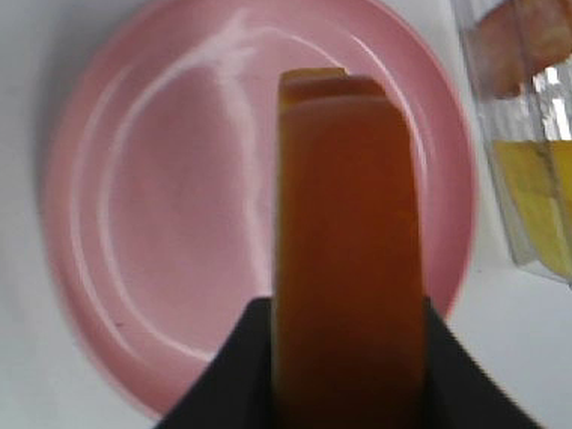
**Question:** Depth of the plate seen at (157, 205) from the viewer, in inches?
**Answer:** Roughly 12.9 inches.

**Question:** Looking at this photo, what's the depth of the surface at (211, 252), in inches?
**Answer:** Roughly 13.4 inches.

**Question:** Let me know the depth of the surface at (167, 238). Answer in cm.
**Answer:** Roughly 32.9 centimeters.

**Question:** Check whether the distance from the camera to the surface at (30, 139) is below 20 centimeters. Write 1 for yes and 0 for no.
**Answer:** 0

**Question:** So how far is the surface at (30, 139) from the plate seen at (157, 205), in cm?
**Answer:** Roughly 5.8 centimeters.

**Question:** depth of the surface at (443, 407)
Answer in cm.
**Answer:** Roughly 8.5 centimeters.

